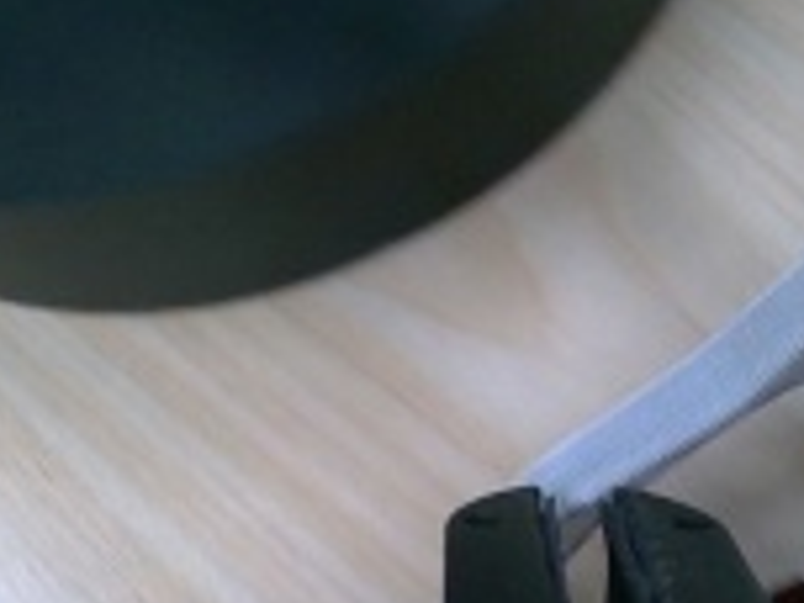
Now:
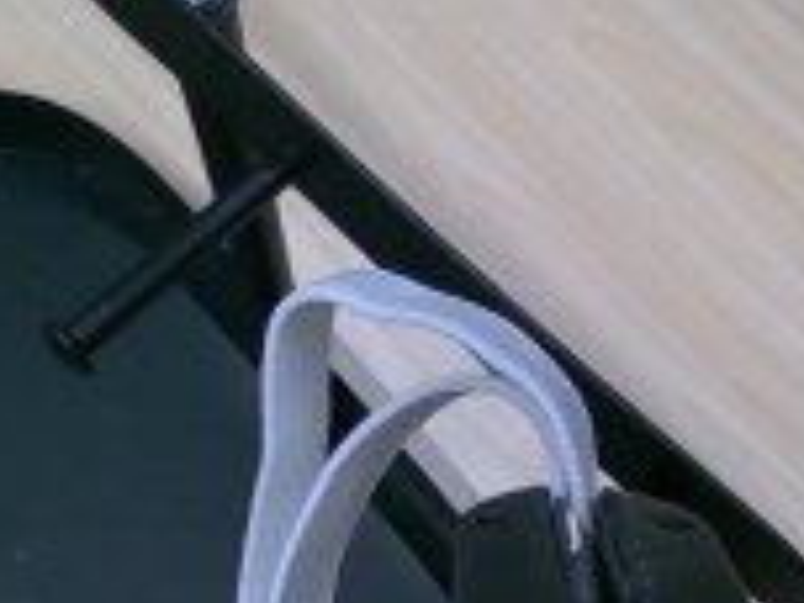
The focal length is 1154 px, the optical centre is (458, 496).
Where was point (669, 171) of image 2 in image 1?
out of view
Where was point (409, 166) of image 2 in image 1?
out of view
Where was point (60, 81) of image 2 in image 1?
out of view
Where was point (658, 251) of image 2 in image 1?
out of view
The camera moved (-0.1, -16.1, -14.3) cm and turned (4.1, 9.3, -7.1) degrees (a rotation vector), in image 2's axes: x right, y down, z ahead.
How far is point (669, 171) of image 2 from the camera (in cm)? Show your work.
Match in image 1: out of view, so can't triangulate
Depth by eye ≈ 37.2 cm
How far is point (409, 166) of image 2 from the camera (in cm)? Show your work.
Match in image 1: out of view, so can't triangulate
Depth by eye ≈ 36.8 cm
